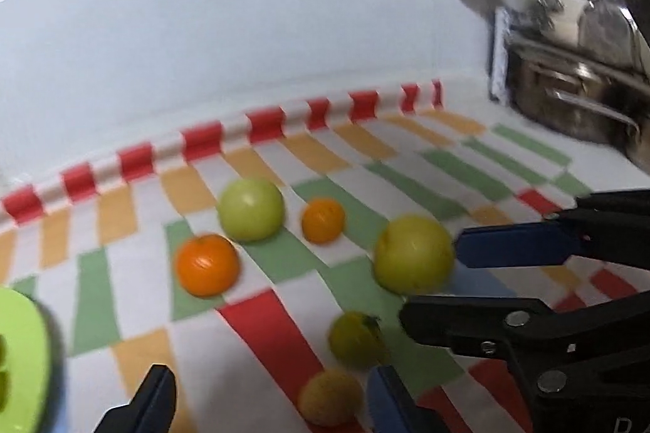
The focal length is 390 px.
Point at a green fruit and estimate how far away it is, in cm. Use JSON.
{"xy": [252, 211], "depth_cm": 26.3}
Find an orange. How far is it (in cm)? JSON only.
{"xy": [207, 264], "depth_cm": 22.8}
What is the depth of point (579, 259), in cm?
22.8
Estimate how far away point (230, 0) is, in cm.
33.3
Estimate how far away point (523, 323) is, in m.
0.088
